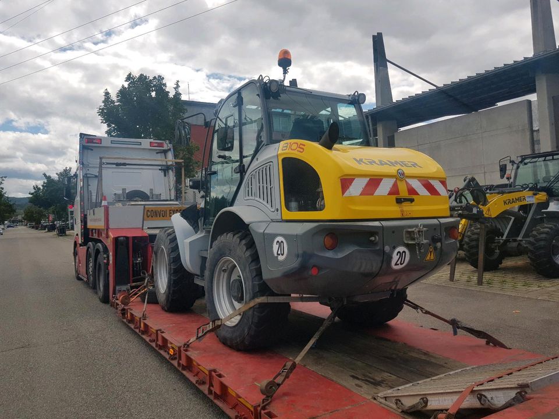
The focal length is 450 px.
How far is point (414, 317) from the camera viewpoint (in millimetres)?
6688

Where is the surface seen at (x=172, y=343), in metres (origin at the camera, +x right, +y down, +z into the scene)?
(-1.06, 1.33, 4.51)

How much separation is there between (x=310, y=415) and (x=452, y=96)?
1735 cm

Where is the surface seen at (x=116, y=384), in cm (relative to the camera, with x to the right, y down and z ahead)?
(-153, 165, 425)

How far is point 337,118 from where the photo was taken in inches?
195

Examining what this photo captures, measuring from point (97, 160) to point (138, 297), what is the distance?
15.1ft

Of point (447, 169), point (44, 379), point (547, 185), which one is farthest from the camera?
point (447, 169)

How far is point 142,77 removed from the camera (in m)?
20.9

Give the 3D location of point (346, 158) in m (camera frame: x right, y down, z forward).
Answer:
(0.53, -0.40, 3.58)

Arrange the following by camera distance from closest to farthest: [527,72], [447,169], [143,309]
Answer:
[143,309]
[527,72]
[447,169]

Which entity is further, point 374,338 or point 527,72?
point 527,72

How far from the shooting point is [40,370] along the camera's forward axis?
4730 millimetres

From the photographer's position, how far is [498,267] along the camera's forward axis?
10508 mm

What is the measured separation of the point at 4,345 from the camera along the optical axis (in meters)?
5.66

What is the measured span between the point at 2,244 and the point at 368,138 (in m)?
31.7

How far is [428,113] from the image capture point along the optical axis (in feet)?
67.9

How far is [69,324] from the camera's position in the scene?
6668 mm

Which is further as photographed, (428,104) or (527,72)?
(428,104)

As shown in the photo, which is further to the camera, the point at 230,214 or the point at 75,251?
the point at 75,251

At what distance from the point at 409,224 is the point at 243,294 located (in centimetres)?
169

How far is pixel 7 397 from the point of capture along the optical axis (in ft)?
13.3

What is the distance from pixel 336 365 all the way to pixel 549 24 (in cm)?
1888

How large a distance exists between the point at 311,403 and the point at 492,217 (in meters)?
7.35
